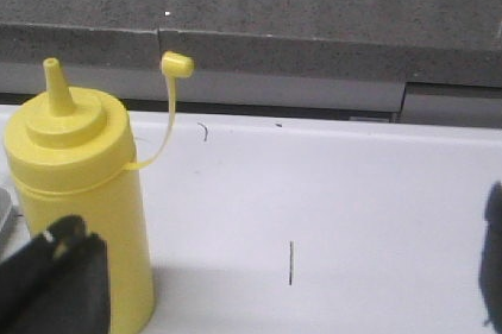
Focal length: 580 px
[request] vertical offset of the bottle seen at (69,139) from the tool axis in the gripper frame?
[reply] 0.047 m down
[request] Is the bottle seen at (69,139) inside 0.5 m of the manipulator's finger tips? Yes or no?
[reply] yes
